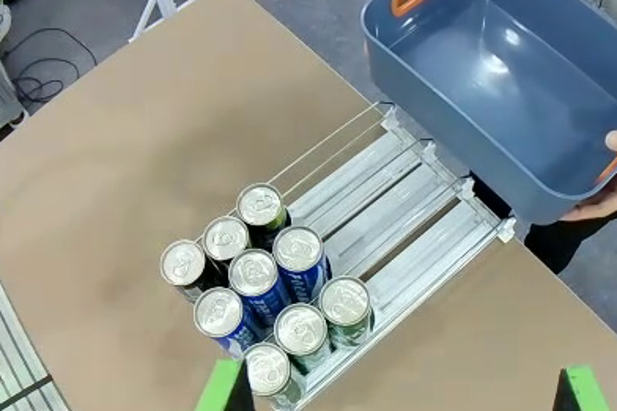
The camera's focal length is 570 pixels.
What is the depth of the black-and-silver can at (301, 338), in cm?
57.0
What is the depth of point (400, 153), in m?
0.784
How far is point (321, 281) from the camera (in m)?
0.627
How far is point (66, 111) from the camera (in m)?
0.811
